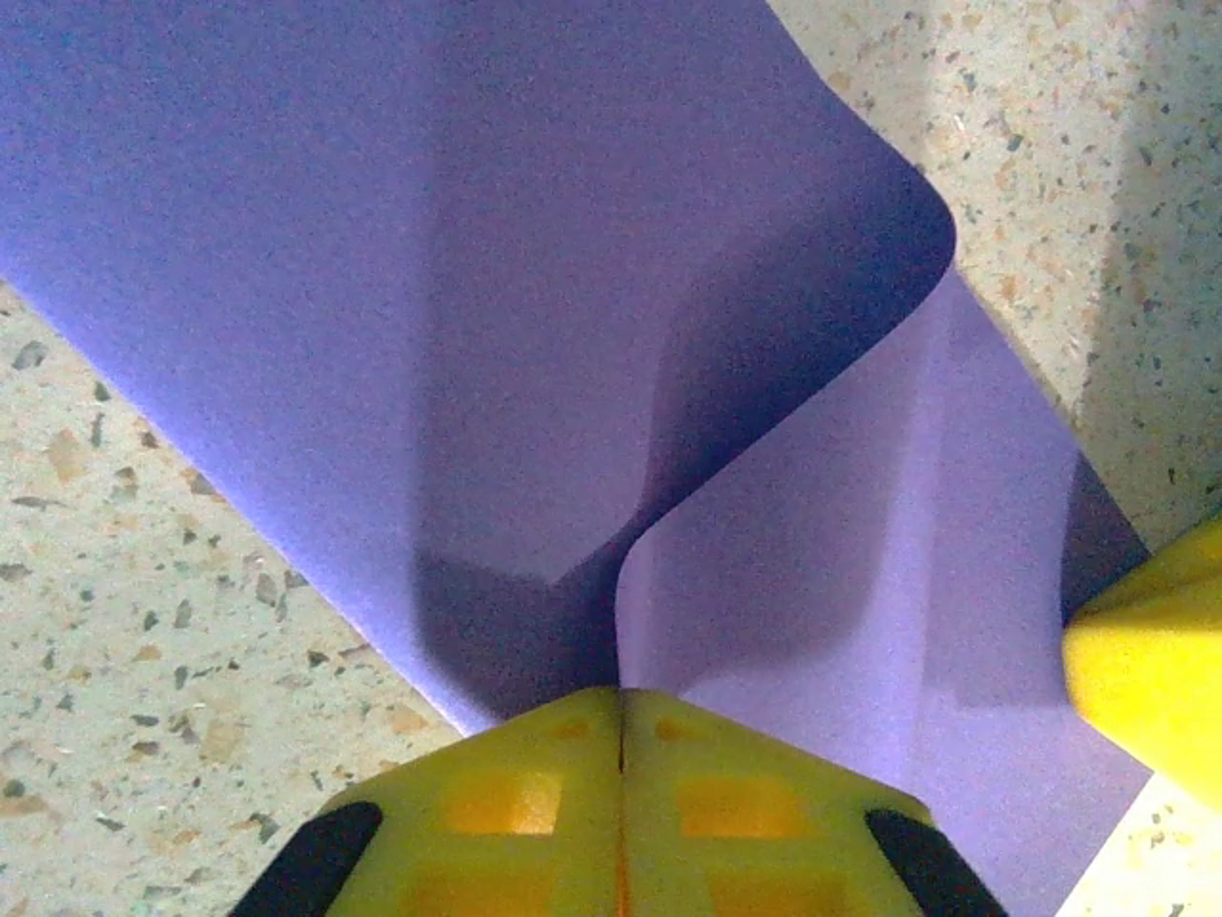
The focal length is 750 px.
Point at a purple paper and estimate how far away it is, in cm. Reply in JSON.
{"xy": [468, 281], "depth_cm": 9.1}
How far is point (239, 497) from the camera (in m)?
0.085
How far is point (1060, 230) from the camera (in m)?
0.116
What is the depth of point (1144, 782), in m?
0.122
